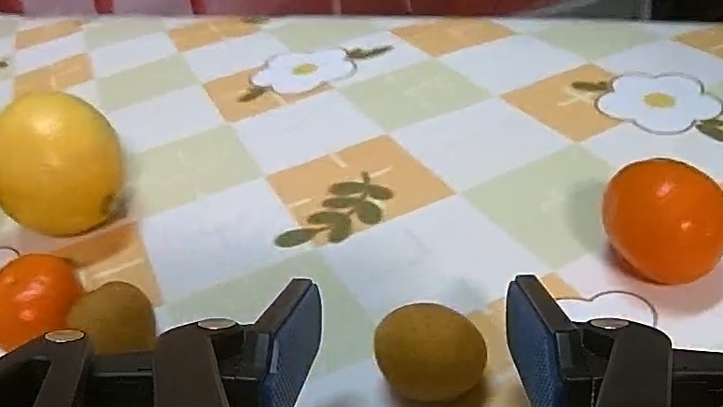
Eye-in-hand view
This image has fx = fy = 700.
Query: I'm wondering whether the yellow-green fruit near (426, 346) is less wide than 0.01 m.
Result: No.
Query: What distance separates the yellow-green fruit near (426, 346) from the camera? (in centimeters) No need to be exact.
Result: 17 cm.
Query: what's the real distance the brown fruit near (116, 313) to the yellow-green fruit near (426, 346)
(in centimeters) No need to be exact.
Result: 9 cm.
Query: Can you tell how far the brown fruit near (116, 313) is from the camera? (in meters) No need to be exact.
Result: 0.18 m.
